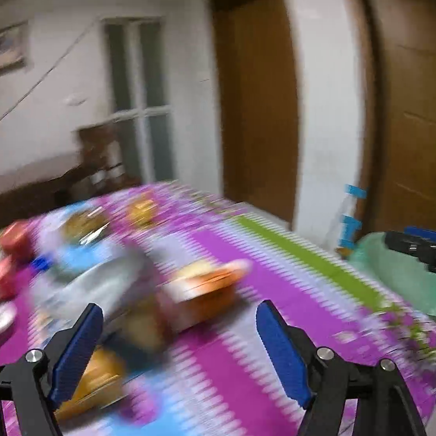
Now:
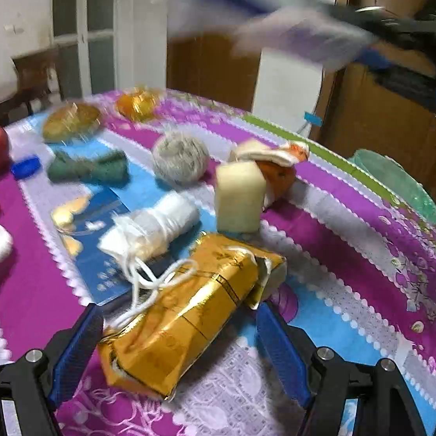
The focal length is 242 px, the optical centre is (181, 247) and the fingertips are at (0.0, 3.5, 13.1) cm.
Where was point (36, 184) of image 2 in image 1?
[42, 281]
